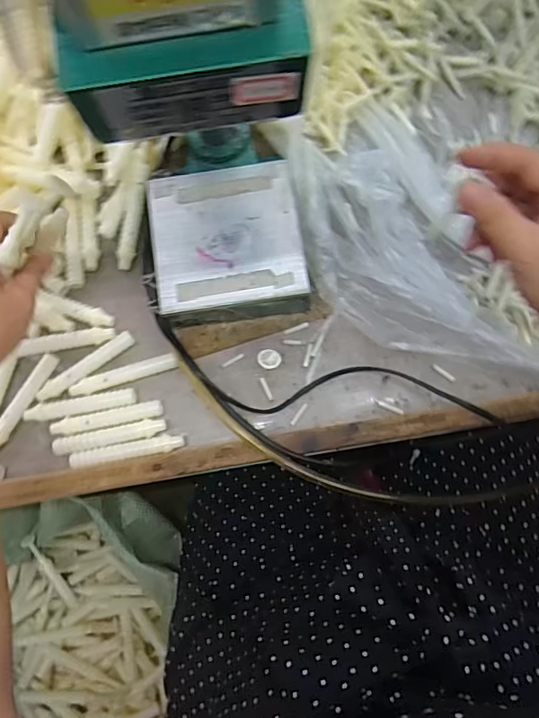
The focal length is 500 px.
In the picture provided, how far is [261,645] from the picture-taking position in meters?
0.35

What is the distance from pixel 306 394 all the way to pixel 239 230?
0.15 metres

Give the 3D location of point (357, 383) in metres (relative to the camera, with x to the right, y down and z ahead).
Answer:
(0.076, 0.021, 0.433)

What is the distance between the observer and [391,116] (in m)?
0.47

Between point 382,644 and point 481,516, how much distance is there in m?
0.19

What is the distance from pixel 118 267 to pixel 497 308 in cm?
33.5

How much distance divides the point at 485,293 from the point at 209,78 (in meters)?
0.32

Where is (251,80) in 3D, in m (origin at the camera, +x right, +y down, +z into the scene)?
(-0.007, -0.105, 0.188)

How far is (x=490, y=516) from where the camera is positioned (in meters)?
0.46

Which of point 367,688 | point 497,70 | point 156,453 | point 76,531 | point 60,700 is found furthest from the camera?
point 76,531

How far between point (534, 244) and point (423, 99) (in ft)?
0.89

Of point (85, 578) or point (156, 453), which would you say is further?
point (85, 578)

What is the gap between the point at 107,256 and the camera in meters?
0.46

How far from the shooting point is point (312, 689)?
0.30 metres

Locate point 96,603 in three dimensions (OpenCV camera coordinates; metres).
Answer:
(-0.241, 0.341, 0.698)

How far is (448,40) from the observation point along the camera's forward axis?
0.50 meters

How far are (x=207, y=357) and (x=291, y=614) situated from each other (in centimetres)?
21.7

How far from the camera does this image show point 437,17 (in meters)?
0.49

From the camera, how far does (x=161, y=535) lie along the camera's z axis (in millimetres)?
627

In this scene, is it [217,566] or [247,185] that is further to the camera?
[217,566]

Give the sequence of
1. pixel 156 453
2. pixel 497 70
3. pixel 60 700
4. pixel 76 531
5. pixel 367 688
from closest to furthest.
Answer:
pixel 367 688 → pixel 156 453 → pixel 497 70 → pixel 60 700 → pixel 76 531

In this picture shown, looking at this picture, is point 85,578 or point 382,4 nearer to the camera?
point 382,4

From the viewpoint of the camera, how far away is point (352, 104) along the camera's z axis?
0.47 metres
